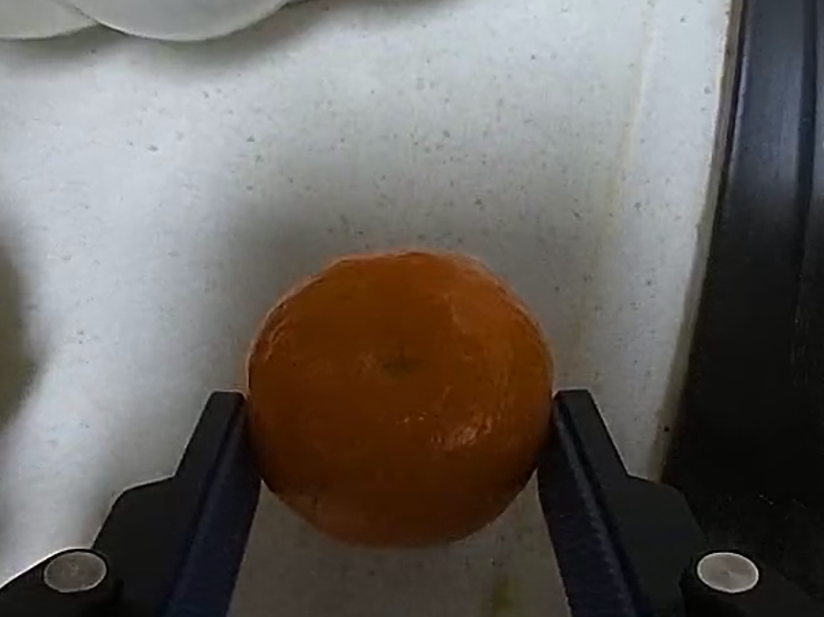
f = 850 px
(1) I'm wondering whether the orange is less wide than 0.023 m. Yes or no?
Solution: no
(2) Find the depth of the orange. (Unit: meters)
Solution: The orange sits about 0.106 m away.
